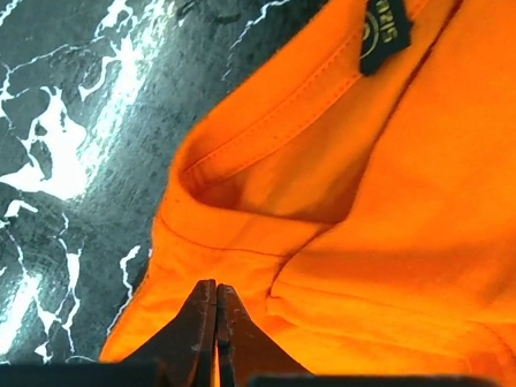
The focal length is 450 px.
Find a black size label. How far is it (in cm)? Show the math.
Position in the image: (387, 28)
Opposite edges: (364, 28), (409, 34)
Span in the image = √((409 − 364)² + (34 − 28)²) = 45 px
Physical span ≈ 1.2 cm
Distance from the camera = focal length × physical span ÷ span in the image = 450 × 1.2 ÷ 45 = 12.0 cm
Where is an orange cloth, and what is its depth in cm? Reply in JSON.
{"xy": [395, 217], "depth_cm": 14.0}
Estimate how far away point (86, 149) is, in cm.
15.7
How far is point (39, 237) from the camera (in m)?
0.177
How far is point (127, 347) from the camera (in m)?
0.178
